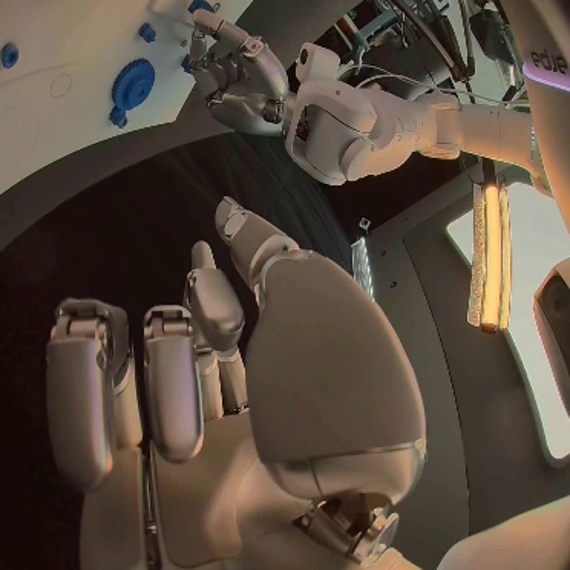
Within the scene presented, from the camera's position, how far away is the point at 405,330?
1.709m

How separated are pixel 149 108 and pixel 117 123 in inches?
3.29

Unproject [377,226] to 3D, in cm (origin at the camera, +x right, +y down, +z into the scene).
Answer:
(138.6, -69.4, 288.6)

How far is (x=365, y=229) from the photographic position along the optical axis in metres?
2.934

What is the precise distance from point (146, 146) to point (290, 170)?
1.650m

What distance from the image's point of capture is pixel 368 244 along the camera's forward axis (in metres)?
2.834

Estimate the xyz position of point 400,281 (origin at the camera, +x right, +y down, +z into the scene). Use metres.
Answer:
(1.252, -0.037, 2.061)

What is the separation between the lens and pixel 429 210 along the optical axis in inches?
90.84

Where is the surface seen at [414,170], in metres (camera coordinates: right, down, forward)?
(1.786, -1.223, 2.378)

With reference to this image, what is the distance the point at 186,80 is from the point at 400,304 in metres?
2.151

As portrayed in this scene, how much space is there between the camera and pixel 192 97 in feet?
1.069

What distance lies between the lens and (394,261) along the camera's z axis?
2288mm

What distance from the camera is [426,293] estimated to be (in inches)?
68.91

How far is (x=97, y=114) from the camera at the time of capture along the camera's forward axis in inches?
6.01

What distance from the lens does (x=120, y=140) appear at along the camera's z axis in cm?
23.5
